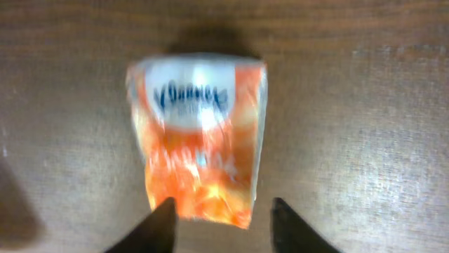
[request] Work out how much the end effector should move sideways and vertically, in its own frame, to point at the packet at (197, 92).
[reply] Left by 9mm, up by 48mm.
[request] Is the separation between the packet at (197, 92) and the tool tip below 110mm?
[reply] Yes.
